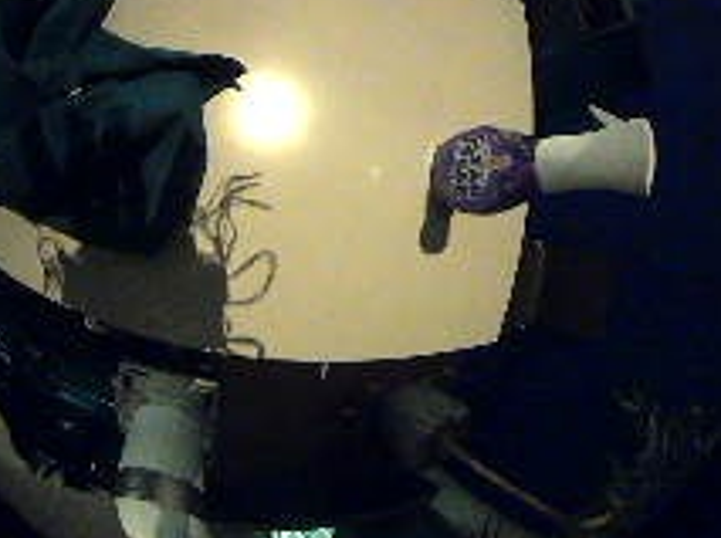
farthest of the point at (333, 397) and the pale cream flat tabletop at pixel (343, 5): The point at (333, 397)
